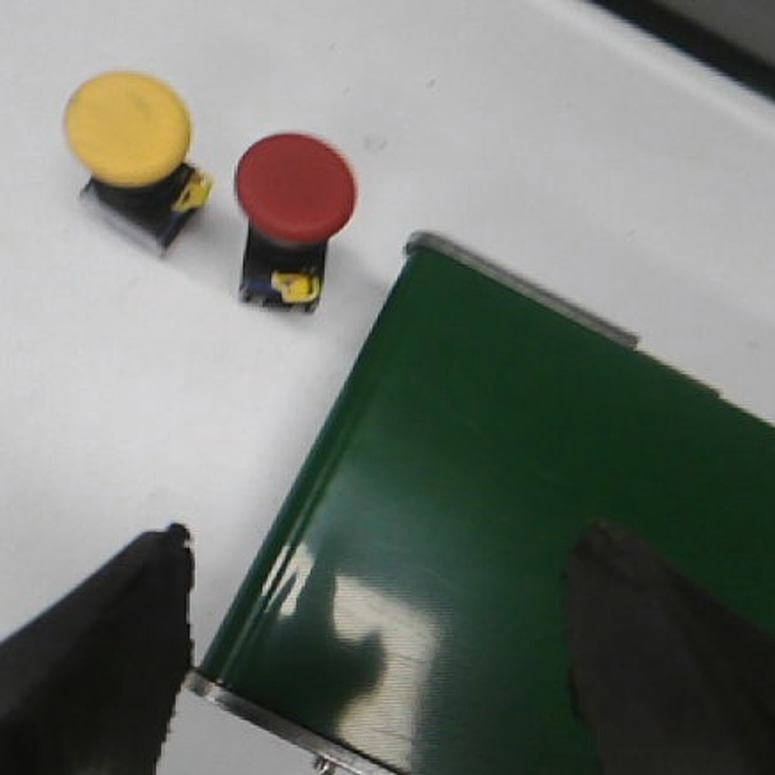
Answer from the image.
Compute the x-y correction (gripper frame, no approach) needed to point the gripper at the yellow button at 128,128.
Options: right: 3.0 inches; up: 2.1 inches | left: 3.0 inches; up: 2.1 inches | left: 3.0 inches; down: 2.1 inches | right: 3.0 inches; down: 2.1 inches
left: 3.0 inches; up: 2.1 inches
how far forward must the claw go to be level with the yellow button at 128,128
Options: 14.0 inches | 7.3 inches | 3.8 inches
7.3 inches
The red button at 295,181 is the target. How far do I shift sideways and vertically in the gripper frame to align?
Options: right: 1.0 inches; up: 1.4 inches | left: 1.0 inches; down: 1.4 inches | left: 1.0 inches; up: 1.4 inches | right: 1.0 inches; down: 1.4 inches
left: 1.0 inches; up: 1.4 inches
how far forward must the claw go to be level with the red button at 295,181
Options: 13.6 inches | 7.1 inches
7.1 inches
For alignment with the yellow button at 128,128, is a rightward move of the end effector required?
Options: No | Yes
No
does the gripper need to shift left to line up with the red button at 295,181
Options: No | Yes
Yes
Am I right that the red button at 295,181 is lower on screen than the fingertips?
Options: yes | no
no
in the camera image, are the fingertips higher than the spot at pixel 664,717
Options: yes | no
yes
